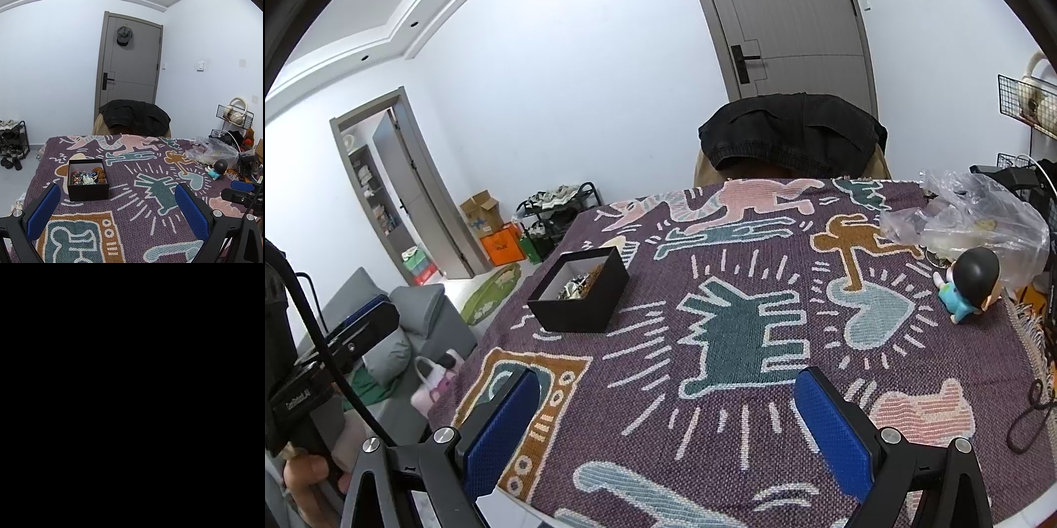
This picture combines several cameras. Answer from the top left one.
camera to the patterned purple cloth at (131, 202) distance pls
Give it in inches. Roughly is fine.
14 in.
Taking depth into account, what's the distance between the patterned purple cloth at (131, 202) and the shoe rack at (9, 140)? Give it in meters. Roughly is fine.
1.88 m.
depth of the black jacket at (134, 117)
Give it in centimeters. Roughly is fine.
88 cm.
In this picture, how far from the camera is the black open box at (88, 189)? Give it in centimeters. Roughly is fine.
32 cm.
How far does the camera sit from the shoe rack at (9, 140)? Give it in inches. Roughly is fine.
57 in.
